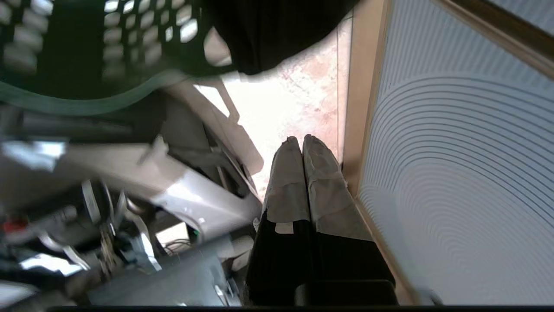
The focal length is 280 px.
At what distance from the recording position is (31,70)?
0.804 feet

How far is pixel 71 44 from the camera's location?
27.9cm

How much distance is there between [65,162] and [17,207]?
0.104 m

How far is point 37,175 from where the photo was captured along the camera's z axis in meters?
0.355

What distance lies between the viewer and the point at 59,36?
274 mm

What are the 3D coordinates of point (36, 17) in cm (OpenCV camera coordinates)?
(-23.0, -13.3, 26.8)

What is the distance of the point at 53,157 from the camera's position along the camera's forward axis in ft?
1.141

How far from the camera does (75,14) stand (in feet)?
0.954

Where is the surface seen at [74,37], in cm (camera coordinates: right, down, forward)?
(-20.5, -12.0, 28.3)

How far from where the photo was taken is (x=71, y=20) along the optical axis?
0.287m

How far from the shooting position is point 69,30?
0.284 meters

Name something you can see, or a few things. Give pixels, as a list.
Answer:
- ribbed grey wall panel [467, 173]
